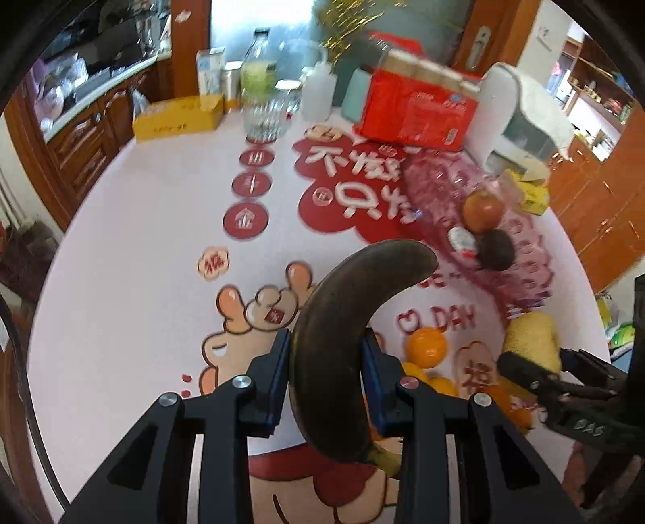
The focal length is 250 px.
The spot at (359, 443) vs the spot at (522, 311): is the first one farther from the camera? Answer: No.
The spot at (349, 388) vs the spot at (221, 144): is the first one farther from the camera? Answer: No.
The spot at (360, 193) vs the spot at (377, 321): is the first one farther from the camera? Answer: Yes.
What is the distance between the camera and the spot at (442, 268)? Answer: About 293 mm.
